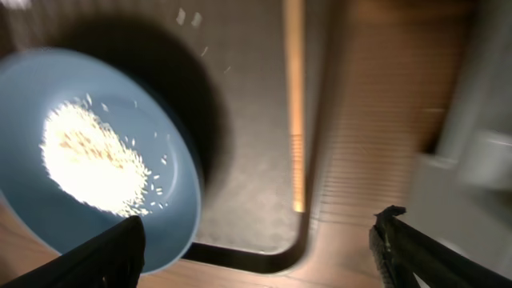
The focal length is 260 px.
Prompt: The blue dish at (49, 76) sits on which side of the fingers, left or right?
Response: left

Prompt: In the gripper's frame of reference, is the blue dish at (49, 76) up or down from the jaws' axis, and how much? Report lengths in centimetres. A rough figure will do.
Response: 3 up

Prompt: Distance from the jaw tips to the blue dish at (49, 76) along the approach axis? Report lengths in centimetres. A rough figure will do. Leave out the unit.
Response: 14

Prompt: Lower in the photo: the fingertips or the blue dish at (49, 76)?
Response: the fingertips

